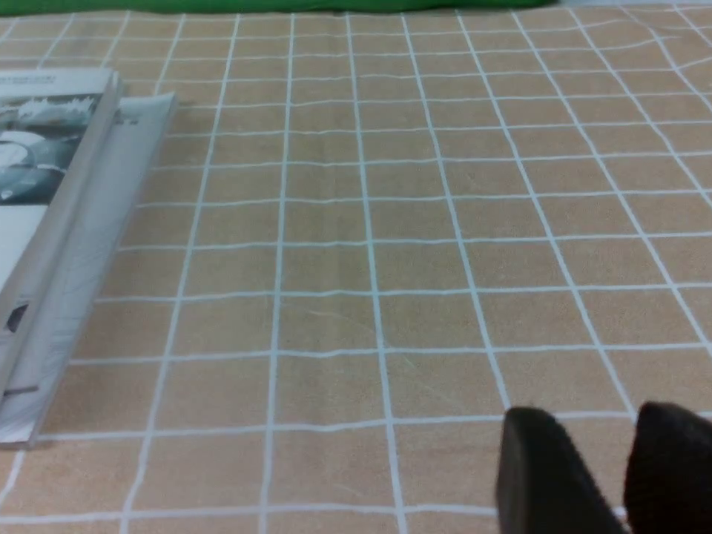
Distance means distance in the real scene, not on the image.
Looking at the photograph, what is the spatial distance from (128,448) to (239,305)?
94mm

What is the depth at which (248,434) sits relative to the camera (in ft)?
0.908

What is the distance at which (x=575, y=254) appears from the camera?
37.3 cm

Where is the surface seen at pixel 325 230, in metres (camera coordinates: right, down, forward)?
(-0.017, -0.021, 0.390)

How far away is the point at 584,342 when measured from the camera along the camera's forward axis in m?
0.320

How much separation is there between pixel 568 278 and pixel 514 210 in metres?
0.065

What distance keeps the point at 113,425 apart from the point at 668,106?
442 millimetres

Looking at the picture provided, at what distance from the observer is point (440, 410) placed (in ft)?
0.946

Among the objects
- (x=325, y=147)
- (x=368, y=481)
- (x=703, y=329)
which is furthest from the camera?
(x=325, y=147)

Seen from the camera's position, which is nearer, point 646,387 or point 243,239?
point 646,387

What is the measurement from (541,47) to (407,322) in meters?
0.365

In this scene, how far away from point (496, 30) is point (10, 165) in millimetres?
438

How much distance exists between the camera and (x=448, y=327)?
328 millimetres

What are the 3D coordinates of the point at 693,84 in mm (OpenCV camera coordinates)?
(263, -143, 534)

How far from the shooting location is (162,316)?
33.2 centimetres

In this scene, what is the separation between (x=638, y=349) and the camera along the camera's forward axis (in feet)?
1.040

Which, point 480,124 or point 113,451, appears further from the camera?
point 480,124

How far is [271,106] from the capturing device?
1.671 ft

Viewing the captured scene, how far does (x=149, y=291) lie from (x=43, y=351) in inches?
2.34

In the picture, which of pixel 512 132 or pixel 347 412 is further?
pixel 512 132

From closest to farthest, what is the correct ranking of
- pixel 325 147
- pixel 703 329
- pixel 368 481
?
pixel 368 481
pixel 703 329
pixel 325 147

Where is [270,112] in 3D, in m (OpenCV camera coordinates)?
(-0.064, -0.115, 0.501)

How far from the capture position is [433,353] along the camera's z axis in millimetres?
315
